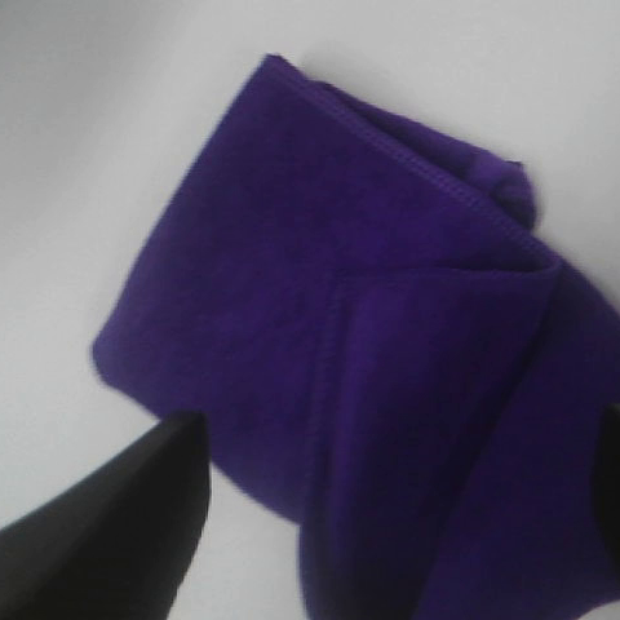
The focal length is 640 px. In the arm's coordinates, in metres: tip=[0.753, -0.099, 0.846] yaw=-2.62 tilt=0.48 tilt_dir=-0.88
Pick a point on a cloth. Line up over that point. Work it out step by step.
Cloth: pixel (402, 368)
Where the gripper would land: (415, 415)
Gap right in the image ~ -0.004 m
Gap up in the image ~ 0.015 m
Image right, in the arm's axes = (cos(yaw), sin(yaw)) = (cos(-2.62), sin(-2.62)) = (-0.867, -0.498)
Image up, in the arm's axes = (-sin(yaw), cos(yaw)) = (0.498, -0.867)
Move = gap right * image right + gap up * image up = -0.004 * (-0.867, -0.498) + 0.015 * (0.498, -0.867) = (0.011, -0.011) m
Target = tip + move = (0.753, -0.099) + (0.011, -0.011) = (0.764, -0.110) m
Length of the move = sqrt(0.011**2 + (-0.011)**2) = 0.016 m
Lined up before moving (within 0.02 m)? 0.016 < 0.02, so yes
